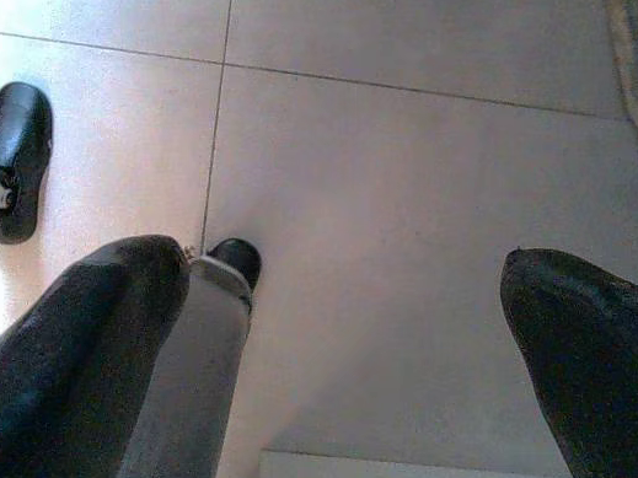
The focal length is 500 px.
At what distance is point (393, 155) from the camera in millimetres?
598

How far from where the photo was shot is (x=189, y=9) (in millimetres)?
557

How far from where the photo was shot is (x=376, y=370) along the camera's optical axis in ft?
2.105

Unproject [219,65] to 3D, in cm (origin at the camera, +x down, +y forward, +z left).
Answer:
(-20.0, 56.3, 11.5)

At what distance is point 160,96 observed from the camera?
1.850ft

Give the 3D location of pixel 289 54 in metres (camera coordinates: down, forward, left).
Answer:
(-0.215, 0.571, 0.035)

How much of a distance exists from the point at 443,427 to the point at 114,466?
2.150 feet

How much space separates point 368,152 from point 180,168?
0.222 m

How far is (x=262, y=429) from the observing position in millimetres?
637

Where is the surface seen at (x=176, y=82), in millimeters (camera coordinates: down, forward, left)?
(-181, 564, 166)

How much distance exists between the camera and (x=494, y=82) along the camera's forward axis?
2.006ft

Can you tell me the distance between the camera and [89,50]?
54.9cm

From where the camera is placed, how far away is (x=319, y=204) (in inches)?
23.44

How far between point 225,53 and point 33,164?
0.829 ft

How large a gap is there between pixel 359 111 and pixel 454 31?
152 mm

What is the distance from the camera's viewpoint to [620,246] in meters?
0.654

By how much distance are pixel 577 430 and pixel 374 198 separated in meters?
0.523

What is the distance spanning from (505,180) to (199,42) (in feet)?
1.331
